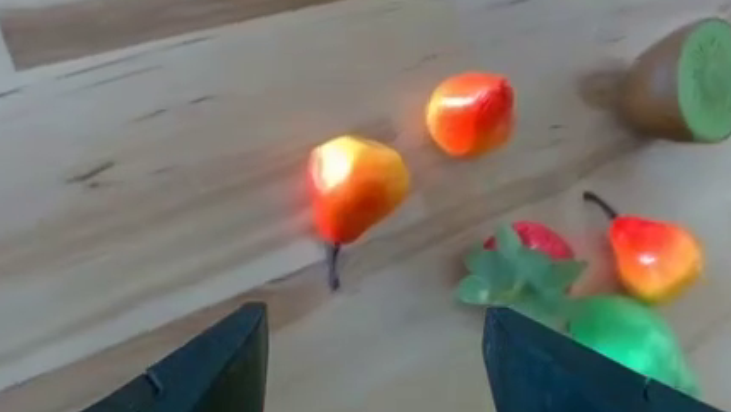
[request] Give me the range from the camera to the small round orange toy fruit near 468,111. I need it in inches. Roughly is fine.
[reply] 7
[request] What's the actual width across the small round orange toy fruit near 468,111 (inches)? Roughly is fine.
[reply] 1
